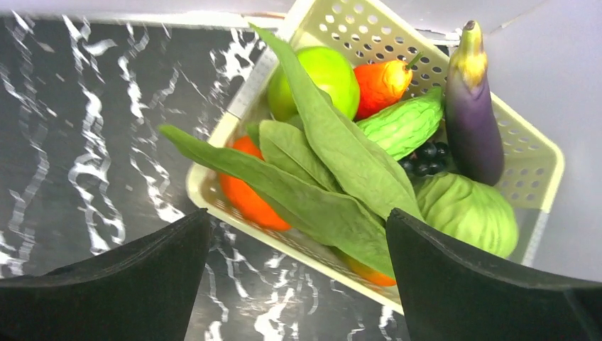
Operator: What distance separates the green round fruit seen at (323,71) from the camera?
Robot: Depth: 9.4 inches.
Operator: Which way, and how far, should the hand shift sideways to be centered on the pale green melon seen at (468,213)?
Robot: 5.6 inches to the right, roughly.
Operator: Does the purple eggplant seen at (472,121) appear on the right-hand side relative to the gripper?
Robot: Yes.
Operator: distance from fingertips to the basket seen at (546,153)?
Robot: Something like 11.5 inches.
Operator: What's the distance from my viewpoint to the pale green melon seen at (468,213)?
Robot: It's 10.0 inches away.
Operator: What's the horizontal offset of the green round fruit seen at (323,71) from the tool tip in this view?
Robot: My estimate is 0.8 inches to the right.
